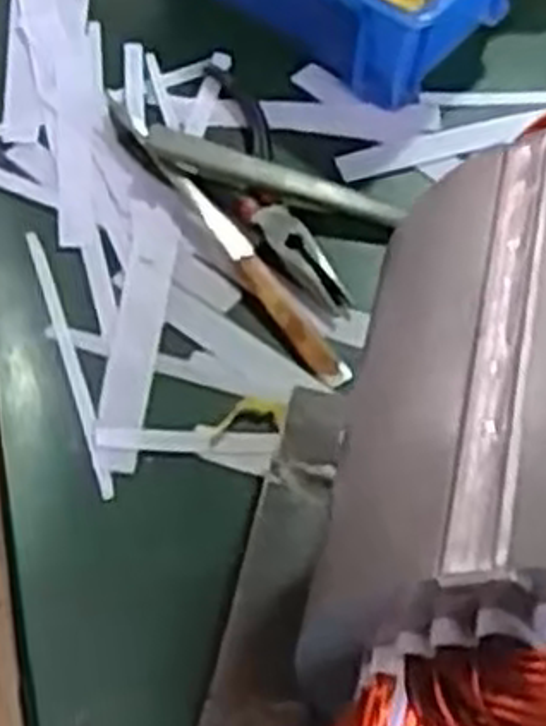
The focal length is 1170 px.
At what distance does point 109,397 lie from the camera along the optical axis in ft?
1.33

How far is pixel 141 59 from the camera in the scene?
19.18 inches

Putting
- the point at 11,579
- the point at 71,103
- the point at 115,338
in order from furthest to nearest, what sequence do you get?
the point at 71,103
the point at 115,338
the point at 11,579

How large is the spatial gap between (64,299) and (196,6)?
0.16 m

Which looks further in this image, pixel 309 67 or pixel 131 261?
pixel 309 67

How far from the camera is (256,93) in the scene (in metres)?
0.49

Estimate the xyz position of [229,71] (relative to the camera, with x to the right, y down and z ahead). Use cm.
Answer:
(-1.9, -12.4, 49.1)

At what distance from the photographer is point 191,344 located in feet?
1.38

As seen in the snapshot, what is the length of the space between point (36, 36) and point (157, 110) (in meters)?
0.07

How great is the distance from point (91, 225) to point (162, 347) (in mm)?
60

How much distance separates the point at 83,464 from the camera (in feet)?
1.29

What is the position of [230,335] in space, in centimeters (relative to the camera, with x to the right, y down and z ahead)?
(-1.5, -1.0, 42.5)

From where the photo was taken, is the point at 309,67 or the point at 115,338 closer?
the point at 115,338

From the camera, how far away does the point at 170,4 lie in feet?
1.67

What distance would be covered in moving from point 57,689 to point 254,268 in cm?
16.2

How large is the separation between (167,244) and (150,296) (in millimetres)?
24

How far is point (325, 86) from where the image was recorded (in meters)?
0.49

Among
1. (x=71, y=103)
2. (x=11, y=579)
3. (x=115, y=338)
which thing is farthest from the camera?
(x=71, y=103)

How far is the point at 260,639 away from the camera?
0.34 metres

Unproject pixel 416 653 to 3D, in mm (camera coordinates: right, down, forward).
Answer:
(26, 53, 216)

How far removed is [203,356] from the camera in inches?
16.47

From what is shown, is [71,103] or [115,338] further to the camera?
[71,103]
